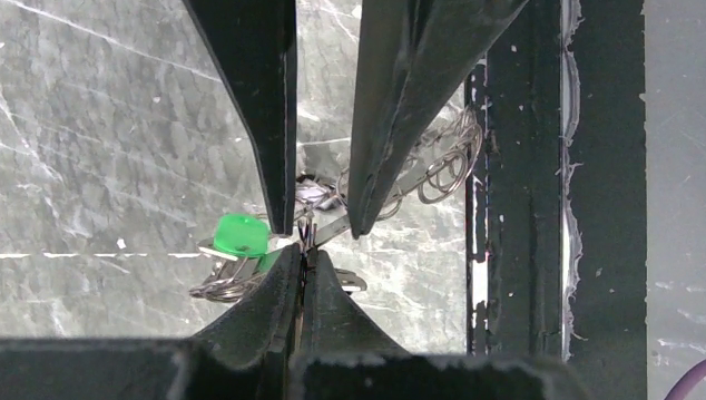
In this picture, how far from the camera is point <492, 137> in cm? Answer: Roughly 34.1 centimetres.
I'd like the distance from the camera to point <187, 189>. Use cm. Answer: Roughly 34.9 centimetres.
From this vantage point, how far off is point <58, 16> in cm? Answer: Roughly 34.8 centimetres.
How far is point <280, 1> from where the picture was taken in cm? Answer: Roughly 7.7 centimetres.
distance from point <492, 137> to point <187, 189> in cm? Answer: Roughly 22.2 centimetres.
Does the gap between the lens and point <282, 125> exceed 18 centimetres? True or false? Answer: False.
